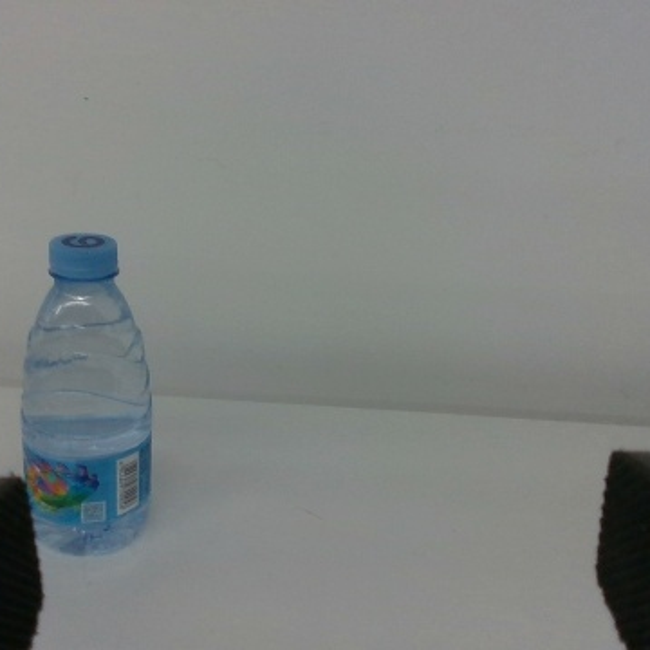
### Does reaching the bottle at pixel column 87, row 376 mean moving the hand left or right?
left

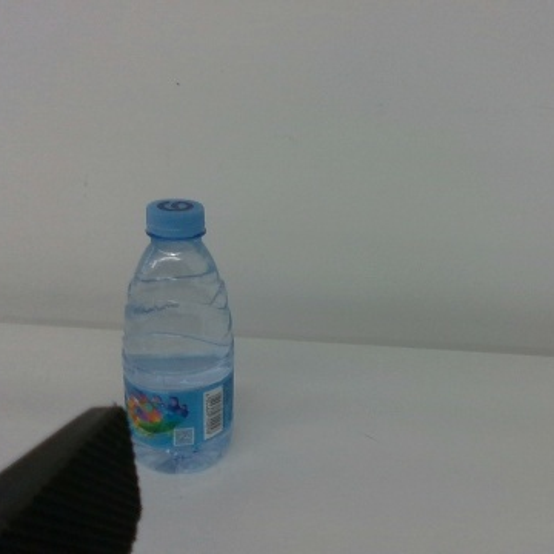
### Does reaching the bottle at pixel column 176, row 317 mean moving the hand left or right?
left

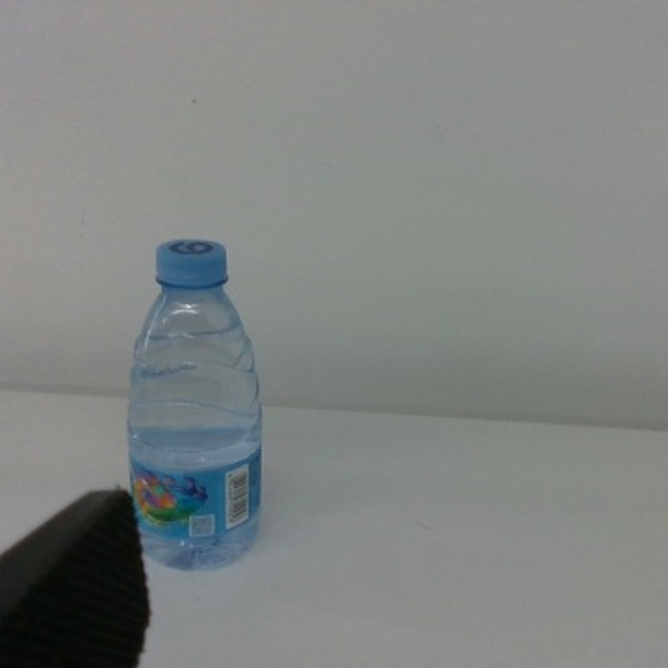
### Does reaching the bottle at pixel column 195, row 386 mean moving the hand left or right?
left

